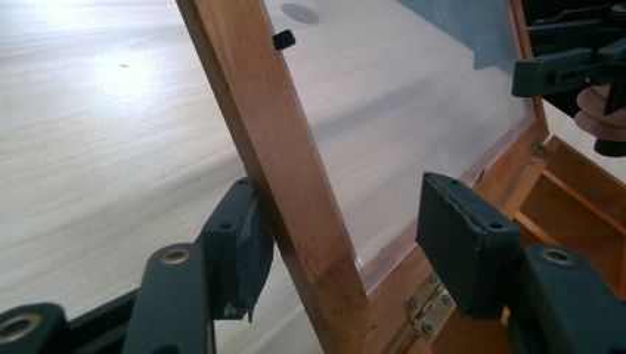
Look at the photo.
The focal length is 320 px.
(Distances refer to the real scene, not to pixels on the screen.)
[INFO] Euclidean distance point (160, 65) to point (90, 250): 6.0 inches
[INFO] measured depth of point (160, 65): 9.4 inches
[INFO] point (203, 199) depth value: 6.9 inches
[INFO] range to point (262, 306): 5.9 inches
